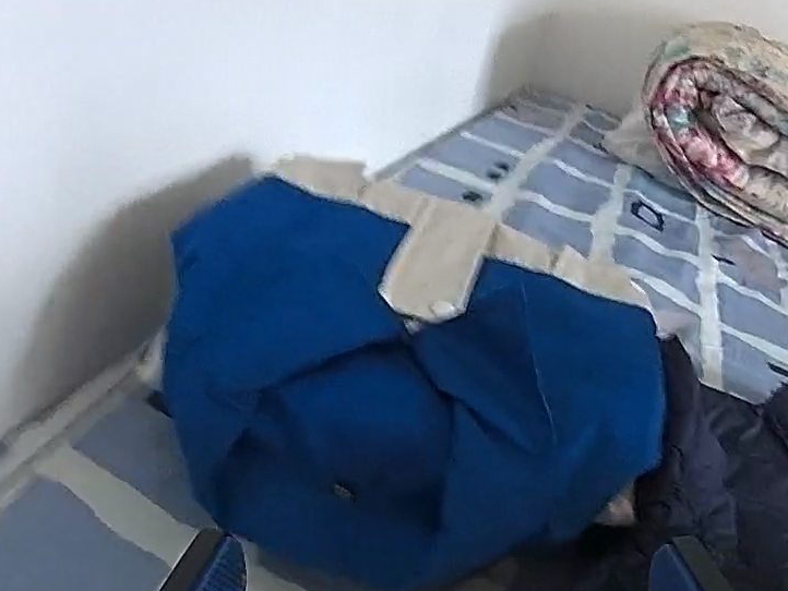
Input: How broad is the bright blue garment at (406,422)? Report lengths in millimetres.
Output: The estimated width of the bright blue garment at (406,422) is 285 mm.
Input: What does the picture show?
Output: A blue fabric item with a beige band and tab lies on a blue-and-white checked surface beside a white wall, with dark fabric and a rolled floral quilt nearby.
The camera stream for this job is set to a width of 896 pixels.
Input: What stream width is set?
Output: The stream width is set to 896 pixels.
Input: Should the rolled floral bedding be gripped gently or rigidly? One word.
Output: Gently
